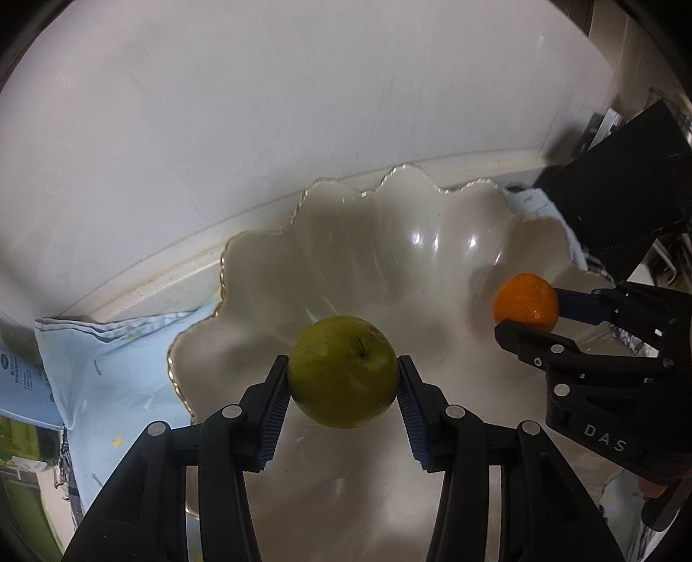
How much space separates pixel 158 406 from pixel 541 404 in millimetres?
279

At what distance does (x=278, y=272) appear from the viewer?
0.483 ft

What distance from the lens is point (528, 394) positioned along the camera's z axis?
14.7 centimetres

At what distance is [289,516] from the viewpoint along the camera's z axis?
3.96 inches

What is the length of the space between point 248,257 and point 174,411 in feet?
0.406

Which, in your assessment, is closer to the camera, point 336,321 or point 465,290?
point 336,321

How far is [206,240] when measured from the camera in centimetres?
16.0

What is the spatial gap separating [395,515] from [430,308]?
0.142 meters

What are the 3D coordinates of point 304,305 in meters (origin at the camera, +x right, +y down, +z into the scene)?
(-0.023, 0.007, 0.160)

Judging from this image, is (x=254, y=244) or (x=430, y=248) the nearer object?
(x=254, y=244)

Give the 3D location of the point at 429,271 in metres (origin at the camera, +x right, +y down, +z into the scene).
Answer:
(0.062, -0.016, 0.184)

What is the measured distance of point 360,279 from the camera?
176mm

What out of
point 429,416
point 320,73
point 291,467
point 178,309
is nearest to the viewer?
point 429,416

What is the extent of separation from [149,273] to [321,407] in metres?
0.155

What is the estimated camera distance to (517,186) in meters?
0.239

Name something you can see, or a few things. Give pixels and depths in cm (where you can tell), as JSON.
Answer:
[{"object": "white wall", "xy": [260, 108], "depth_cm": 10.6}, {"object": "light blue cloth", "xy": [117, 359]}, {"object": "orange", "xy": [526, 300], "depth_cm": 12.5}, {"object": "white scalloped bowl", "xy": [268, 268], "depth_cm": 14.3}, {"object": "green apple", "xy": [343, 372], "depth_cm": 8.8}]

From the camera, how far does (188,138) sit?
100mm

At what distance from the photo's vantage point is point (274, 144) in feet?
0.423
